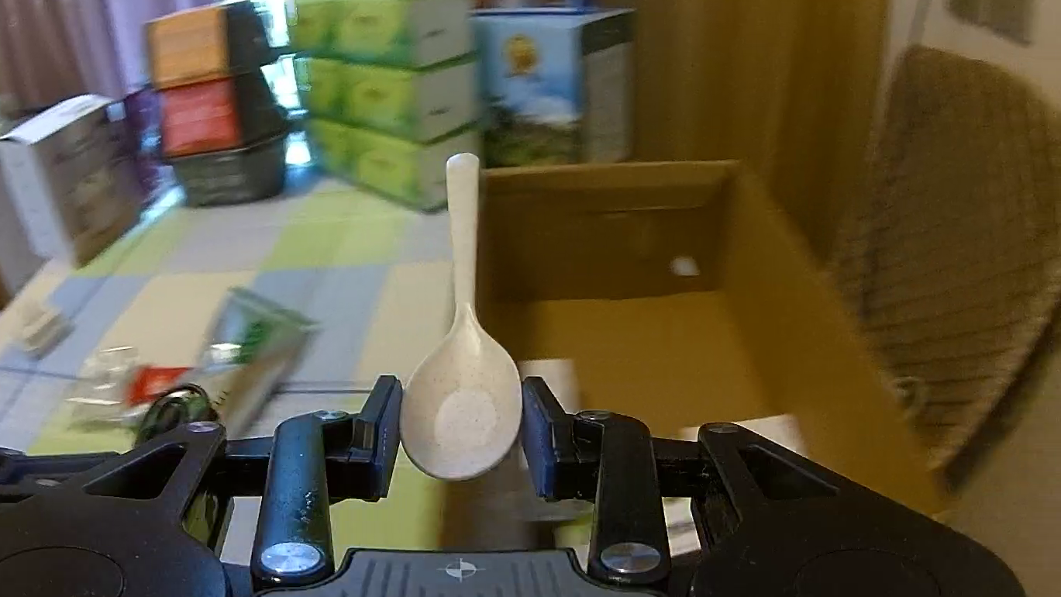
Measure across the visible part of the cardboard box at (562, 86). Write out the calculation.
Actual size ≈ 18.0 cm
Edges: (483, 89), (631, 85)
Apparent size = √((631 - 483)² + (89 - 85)²) = 148 px
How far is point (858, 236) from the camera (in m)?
0.747
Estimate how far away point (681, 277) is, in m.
0.490
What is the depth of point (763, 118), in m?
0.791
